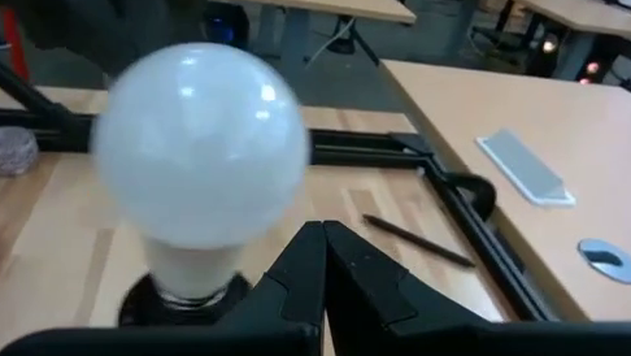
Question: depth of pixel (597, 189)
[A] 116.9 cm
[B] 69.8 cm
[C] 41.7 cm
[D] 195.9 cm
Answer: B

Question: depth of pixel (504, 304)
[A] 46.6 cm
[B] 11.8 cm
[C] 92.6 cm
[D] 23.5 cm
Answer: A

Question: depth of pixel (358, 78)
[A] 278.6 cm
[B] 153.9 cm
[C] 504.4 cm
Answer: A

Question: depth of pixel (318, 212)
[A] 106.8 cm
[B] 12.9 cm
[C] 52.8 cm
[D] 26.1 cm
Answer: C

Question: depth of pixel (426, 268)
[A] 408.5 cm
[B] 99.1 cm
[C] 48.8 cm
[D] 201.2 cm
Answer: C

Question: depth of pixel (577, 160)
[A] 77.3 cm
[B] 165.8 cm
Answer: A

